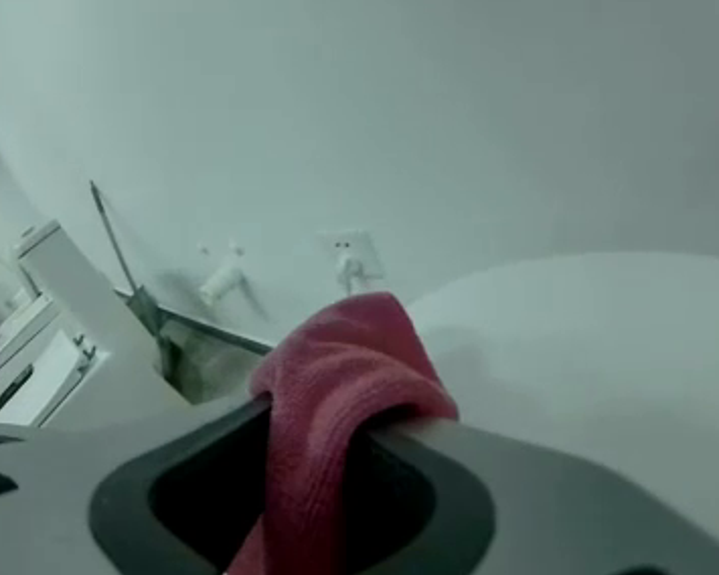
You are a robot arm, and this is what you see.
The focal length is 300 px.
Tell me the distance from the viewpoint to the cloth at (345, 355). 103 millimetres
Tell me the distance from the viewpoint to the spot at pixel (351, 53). 251 millimetres
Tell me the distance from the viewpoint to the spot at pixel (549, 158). 250 millimetres
